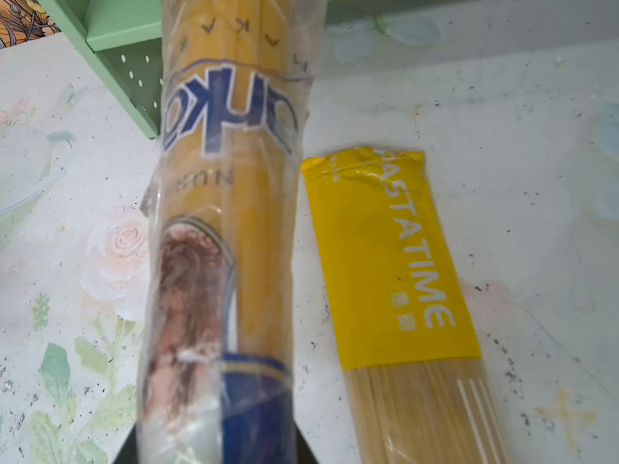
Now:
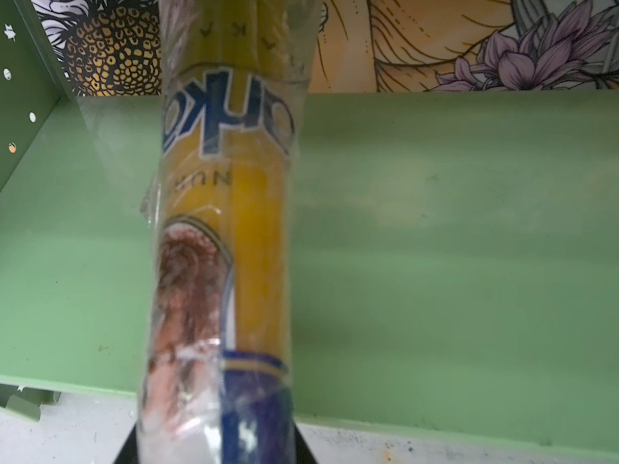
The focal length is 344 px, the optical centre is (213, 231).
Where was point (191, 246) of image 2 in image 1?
moved
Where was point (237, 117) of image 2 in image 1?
moved
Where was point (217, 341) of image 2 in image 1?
moved
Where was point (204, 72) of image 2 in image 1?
moved
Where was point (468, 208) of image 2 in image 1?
out of view
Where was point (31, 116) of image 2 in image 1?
out of view
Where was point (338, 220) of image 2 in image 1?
out of view
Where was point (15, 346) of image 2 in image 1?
[139, 13]
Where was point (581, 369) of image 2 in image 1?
out of view
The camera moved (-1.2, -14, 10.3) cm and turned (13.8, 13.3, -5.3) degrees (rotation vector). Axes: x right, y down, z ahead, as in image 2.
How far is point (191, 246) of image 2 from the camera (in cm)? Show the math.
Match in image 1: it moved, so can't triangulate
Estimated depth: about 7.2 cm
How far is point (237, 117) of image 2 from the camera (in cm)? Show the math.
Match in image 1: it moved, so can't triangulate
Estimated depth: about 8.0 cm
